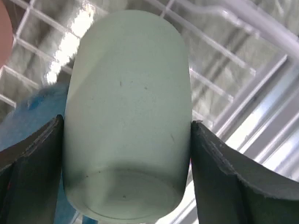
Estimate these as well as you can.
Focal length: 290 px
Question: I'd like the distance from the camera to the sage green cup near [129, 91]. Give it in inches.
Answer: It's 4.8 in away.

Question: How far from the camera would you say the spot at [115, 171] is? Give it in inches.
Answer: Maybe 4.4 in.

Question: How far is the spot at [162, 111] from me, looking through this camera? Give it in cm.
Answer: It's about 12.3 cm away.

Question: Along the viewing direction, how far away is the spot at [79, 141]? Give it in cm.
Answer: The spot at [79, 141] sits about 11.9 cm away.

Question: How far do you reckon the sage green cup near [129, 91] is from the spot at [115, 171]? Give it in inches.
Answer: I'd say 1.3 in.

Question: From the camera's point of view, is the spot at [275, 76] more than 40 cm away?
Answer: No

